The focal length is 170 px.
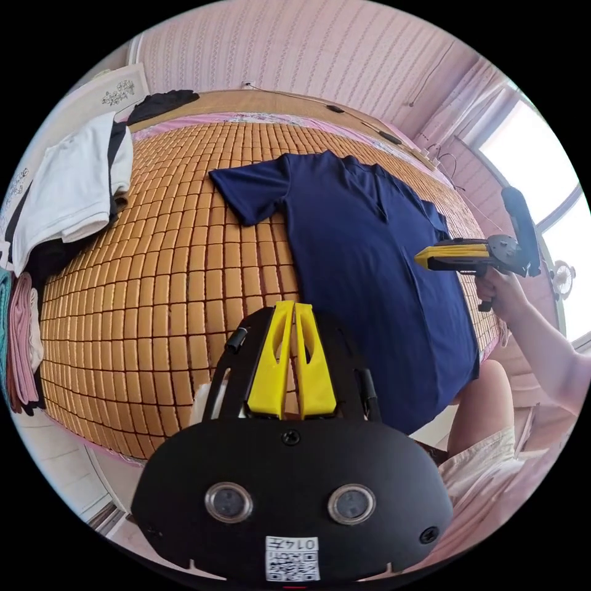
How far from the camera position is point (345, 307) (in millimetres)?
225

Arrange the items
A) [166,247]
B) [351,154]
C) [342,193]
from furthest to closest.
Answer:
[351,154] > [342,193] > [166,247]

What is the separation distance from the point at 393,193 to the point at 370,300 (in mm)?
346

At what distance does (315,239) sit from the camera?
0.814ft

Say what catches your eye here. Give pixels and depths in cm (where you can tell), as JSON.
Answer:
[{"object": "dark blue short-sleeve shirt", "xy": [357, 258], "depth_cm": 25.6}, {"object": "white garment", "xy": [74, 184]}, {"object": "bamboo mat", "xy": [154, 295], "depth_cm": 16.9}, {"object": "black garment", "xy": [162, 101]}, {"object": "bright window", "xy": [541, 154]}]

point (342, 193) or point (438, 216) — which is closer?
point (342, 193)

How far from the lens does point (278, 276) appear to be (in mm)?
218

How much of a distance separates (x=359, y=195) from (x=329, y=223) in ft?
0.44

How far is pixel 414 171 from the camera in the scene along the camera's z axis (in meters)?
0.52

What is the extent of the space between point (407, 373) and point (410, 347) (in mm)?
41

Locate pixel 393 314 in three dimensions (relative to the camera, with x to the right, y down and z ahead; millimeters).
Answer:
(146, 19, 241)

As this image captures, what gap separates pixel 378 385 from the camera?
201mm

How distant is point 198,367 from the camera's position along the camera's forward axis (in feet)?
0.53

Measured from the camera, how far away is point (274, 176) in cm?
27.5

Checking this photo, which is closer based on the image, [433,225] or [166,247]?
[166,247]

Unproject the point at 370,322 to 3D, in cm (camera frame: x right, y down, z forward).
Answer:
(10.0, 2.9, 22.7)

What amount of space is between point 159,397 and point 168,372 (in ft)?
0.11

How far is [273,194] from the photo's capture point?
0.852ft
